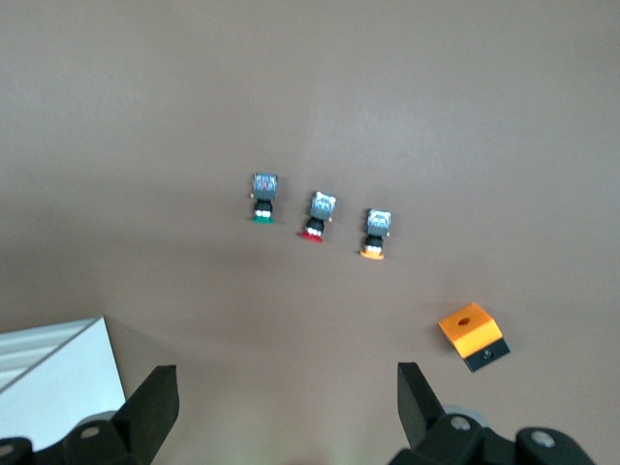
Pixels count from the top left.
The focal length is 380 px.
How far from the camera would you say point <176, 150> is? Approximately 604 mm.
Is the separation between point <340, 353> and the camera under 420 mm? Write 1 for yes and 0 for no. 0
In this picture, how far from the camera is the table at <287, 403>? Roughly 692 mm from the viewpoint.
